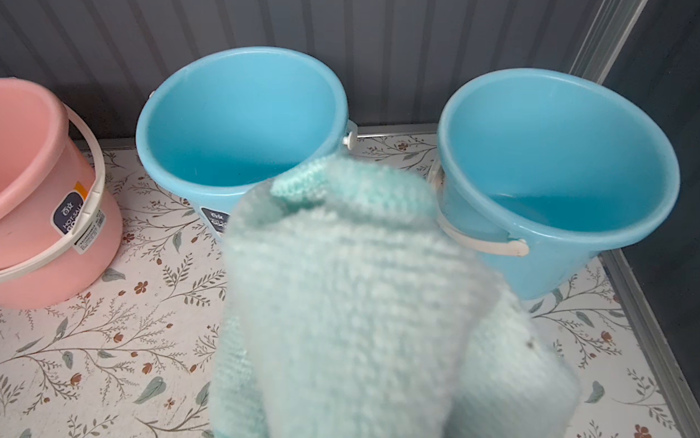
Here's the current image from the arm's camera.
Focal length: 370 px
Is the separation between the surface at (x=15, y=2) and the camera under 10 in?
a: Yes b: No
b
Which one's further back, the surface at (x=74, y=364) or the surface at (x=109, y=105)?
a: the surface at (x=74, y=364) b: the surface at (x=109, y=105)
b
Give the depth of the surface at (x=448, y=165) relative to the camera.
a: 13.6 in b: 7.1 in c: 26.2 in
a
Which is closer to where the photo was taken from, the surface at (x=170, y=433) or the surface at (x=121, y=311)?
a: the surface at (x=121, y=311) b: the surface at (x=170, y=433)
b
